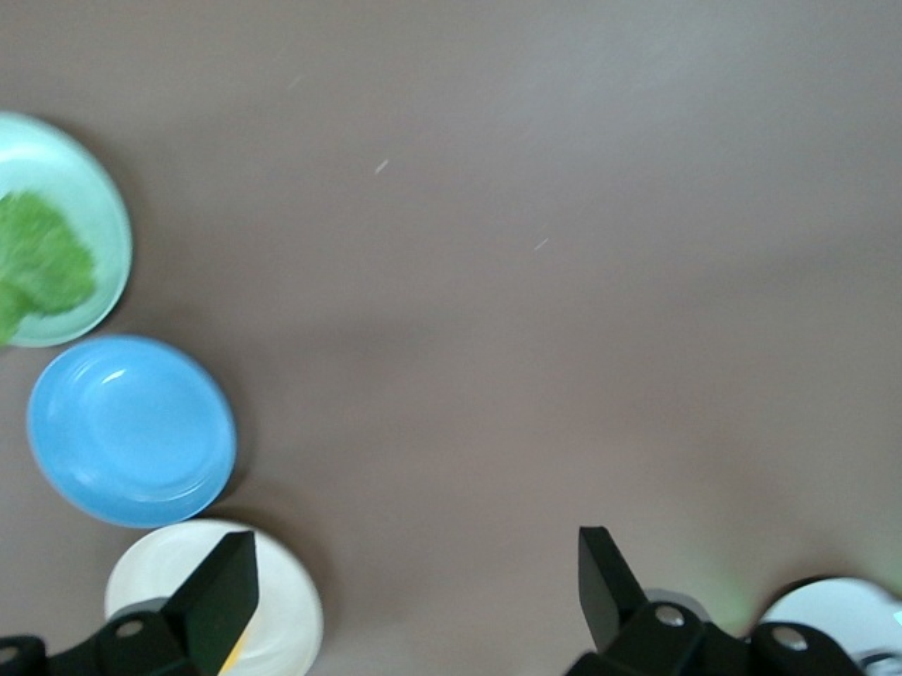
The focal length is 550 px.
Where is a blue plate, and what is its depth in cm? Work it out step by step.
Pixel: (130, 423)
Endpoints: (28, 432), (234, 432)
Apparent span = 234 − 28 = 206 px
Actual span ≈ 19.9 cm
Depth = focal length × actual span ÷ apparent span = 550 × 19.9 ÷ 206 = 53.1 cm
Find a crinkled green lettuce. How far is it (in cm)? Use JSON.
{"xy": [45, 264], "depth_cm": 49.6}
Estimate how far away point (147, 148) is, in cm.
49.2
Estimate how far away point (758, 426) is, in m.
0.54
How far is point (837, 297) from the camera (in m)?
0.51
